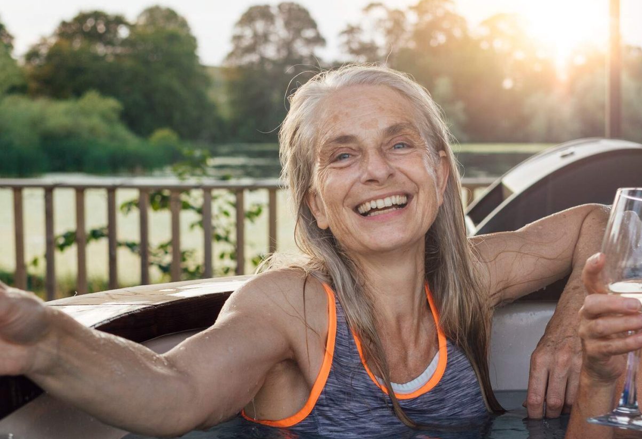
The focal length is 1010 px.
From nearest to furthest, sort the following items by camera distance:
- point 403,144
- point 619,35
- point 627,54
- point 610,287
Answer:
point 610,287
point 403,144
point 619,35
point 627,54

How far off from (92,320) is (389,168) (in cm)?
70

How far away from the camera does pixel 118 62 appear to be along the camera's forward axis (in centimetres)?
1773

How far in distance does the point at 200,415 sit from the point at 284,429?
1.55 feet

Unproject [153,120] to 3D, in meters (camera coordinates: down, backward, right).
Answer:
(-1.67, -17.59, -2.85)

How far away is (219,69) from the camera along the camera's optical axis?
55.0 feet

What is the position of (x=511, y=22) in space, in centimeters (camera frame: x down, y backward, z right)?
(-270, -1425, 263)

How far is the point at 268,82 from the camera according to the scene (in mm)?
16468

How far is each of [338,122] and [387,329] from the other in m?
0.47

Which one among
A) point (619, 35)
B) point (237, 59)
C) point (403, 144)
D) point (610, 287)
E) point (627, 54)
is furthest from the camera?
point (237, 59)

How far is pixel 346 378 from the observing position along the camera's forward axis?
215 centimetres

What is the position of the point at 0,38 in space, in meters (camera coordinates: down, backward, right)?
(-3.05, -17.69, -5.44)

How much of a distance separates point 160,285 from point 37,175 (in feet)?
50.4

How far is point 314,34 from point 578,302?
13797mm

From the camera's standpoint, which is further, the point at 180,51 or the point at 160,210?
the point at 180,51

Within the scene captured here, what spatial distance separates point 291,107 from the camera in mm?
2344

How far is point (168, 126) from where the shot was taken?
17512 millimetres

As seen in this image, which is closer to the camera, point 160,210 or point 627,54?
point 160,210

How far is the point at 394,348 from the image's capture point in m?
2.24

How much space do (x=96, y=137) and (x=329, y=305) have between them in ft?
51.6

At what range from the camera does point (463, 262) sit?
7.67 ft

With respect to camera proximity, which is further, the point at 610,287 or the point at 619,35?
the point at 619,35

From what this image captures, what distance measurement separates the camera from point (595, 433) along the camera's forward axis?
197cm
